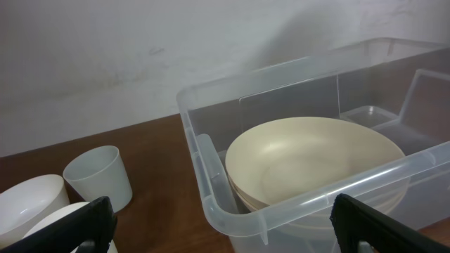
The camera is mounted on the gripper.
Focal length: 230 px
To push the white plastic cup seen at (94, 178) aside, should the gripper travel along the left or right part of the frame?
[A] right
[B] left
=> B
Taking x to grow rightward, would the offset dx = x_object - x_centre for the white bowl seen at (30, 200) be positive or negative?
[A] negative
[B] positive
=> A
